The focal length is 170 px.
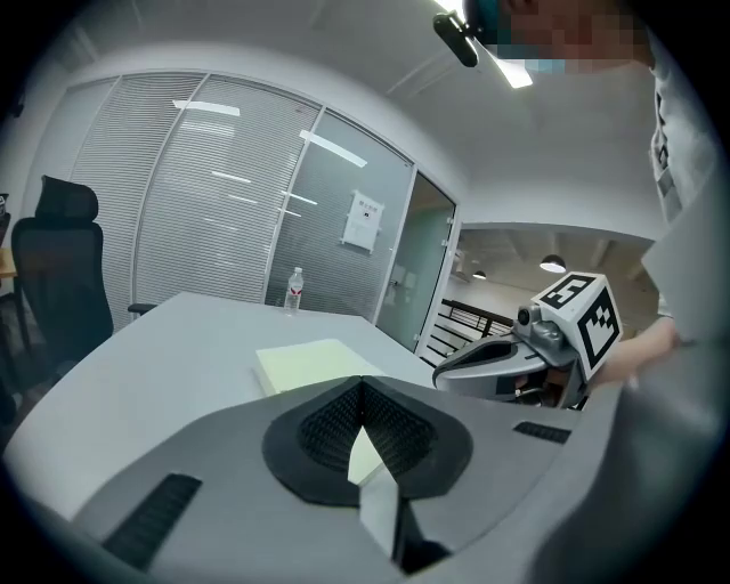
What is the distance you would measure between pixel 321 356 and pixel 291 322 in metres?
0.375

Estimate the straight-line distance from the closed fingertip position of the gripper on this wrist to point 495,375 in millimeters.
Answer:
106

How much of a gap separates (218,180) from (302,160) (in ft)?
2.111

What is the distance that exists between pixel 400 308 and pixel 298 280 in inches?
69.01

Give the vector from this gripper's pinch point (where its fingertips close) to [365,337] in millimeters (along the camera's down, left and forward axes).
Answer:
(144, -7, 671)

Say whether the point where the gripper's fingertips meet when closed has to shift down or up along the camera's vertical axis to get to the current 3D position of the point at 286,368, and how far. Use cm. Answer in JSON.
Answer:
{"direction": "down", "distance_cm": 9.5}

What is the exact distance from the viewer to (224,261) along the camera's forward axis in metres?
1.025

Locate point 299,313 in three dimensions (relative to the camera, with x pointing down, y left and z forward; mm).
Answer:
(96, 324, 852)

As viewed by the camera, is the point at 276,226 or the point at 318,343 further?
the point at 276,226

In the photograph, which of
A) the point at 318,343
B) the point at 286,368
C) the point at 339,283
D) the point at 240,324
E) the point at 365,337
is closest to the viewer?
the point at 286,368

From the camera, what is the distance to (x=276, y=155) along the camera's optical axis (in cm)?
99.8

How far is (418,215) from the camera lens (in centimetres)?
187.7

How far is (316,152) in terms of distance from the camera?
1129 mm

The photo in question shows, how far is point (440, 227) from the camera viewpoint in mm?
2099

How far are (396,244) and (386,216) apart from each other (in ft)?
0.995

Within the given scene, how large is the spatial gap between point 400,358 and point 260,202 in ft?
4.384

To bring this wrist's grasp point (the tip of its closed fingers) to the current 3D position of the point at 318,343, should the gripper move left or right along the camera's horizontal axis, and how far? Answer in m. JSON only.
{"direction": "left", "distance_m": 0.128}

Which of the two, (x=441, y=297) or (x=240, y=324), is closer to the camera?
(x=240, y=324)

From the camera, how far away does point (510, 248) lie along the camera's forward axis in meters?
3.137

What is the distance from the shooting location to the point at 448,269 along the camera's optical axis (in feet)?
7.112

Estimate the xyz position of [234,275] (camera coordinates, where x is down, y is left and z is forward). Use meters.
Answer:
(-0.140, 0.933, 1.083)

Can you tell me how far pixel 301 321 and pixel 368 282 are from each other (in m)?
1.002

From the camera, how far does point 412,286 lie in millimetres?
2153

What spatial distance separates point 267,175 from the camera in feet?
3.324

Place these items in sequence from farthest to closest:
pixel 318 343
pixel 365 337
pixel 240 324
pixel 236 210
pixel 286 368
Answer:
pixel 236 210
pixel 365 337
pixel 240 324
pixel 318 343
pixel 286 368

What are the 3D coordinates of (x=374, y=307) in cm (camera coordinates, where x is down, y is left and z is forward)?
(13.4, -12.7, 177.0)

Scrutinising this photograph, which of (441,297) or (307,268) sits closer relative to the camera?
(307,268)
